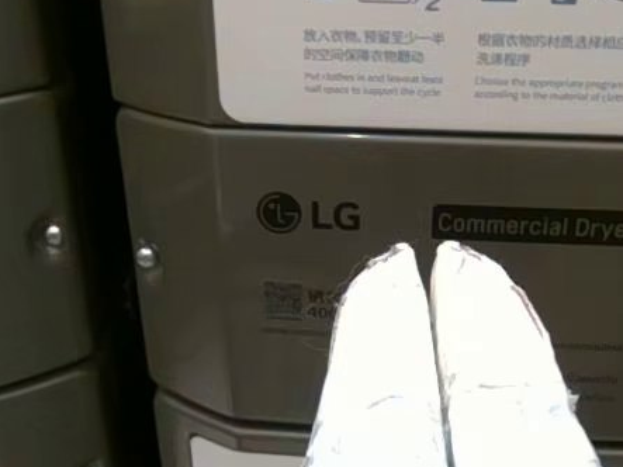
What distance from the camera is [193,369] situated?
391 mm

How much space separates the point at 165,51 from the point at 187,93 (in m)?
0.016

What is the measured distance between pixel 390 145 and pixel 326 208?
0.034m

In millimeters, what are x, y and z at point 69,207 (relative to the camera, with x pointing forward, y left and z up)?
(404, 105, 11)

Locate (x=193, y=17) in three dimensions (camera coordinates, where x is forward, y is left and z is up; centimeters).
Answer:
(32.1, 4.0, 7.3)

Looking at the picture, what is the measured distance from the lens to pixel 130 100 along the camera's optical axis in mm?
355

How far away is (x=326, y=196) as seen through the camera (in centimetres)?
33.8

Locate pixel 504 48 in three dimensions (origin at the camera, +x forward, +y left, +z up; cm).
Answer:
(30.8, -6.4, 6.1)

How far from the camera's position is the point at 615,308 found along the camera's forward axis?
344 mm

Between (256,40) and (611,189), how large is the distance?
13.5 cm

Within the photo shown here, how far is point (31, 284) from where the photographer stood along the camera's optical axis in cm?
40.4

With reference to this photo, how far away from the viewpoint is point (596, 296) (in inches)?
13.49

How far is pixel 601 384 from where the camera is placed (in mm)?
359

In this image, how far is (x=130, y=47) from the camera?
34.3cm

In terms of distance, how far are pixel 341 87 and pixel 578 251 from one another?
0.349 feet

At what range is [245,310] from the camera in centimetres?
36.5
